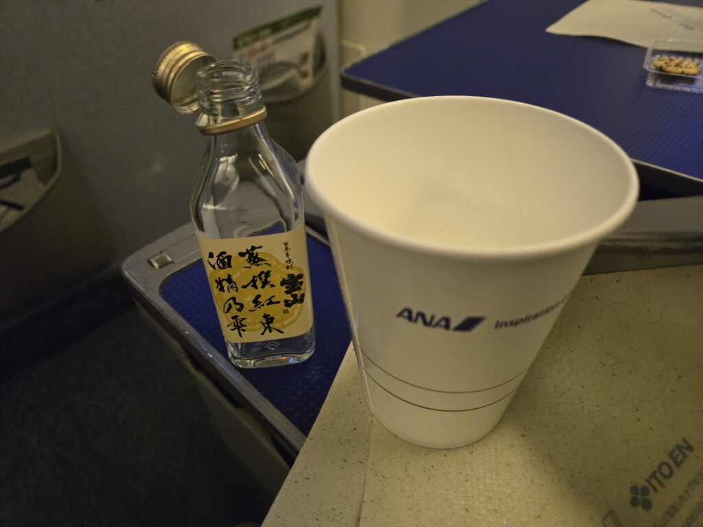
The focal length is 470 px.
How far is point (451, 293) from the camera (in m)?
0.104
